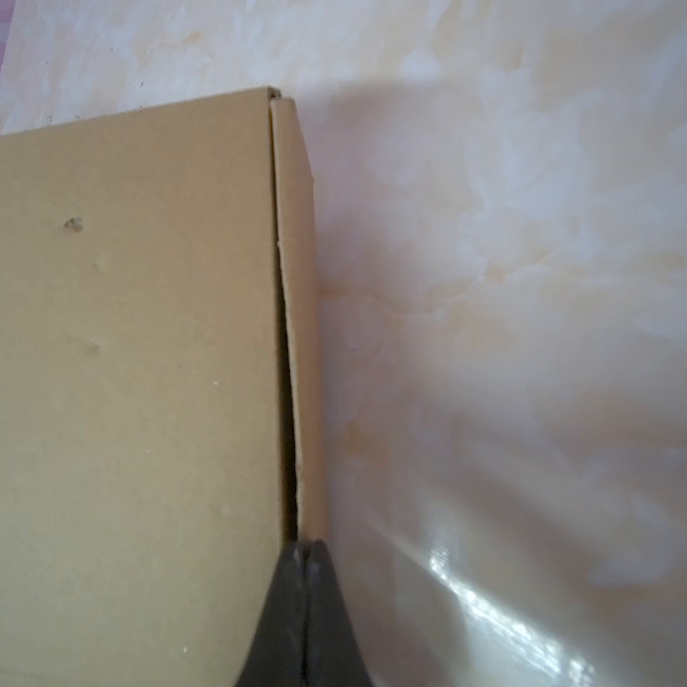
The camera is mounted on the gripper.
lateral and vertical gripper move to the lid @ [70, 356]	Left: 66 mm and up: 34 mm.
the lid @ [70, 356] depth	112 mm.
